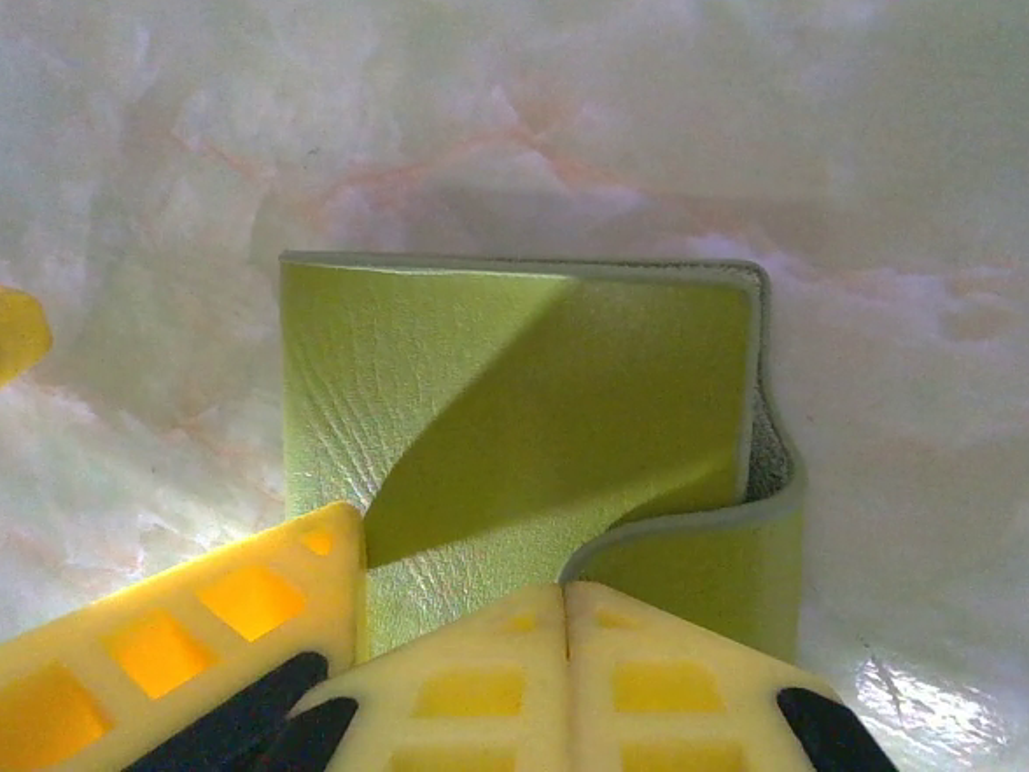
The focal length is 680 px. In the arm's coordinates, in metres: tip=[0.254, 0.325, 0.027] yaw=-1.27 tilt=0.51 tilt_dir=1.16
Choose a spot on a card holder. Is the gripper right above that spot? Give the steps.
Card holder: pixel (515, 405)
Spot straight below the gripper: (612, 565)
Offset right in the image ≈ -0.008 m
Offset up in the image ≈ 0.030 m
Image right, in the arm's axes = (cos(yaw), sin(yaw)) = (cos(-1.27), sin(-1.27)) = (0.296, -0.955)
Image up, in the arm's axes = (-sin(yaw), cos(yaw)) = (0.955, 0.296)
Move = offset right × image right + offset up × image up = -0.008 × (0.296, -0.955) + 0.030 × (0.955, 0.296) = (0.026, 0.017) m
Target = tip + move = (0.254, 0.325) + (0.026, 0.017) = (0.280, 0.342) m
Length of the move = √(0.026² + 0.017²) = 0.031 m
Lined up (within 0.02 m)? 0.031 ≥ 0.02, so no
